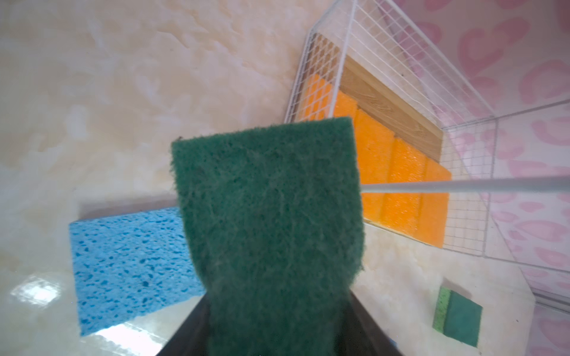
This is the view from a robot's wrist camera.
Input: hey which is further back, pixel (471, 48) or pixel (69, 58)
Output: pixel (471, 48)
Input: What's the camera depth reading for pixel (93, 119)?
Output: 6.3 inches
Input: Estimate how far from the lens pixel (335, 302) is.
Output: 2.8 inches
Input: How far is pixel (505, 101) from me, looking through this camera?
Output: 13.1 inches
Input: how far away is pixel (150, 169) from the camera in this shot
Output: 6.9 inches
